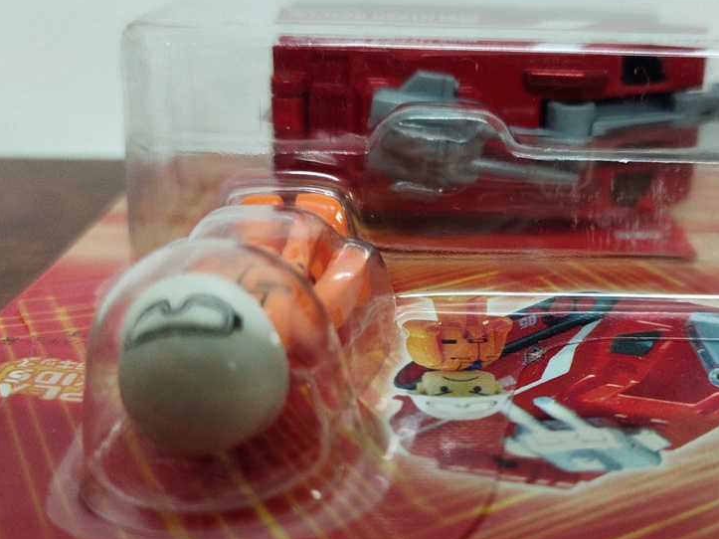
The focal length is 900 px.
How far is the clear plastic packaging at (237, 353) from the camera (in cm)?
11.3
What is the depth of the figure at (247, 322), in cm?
11.3
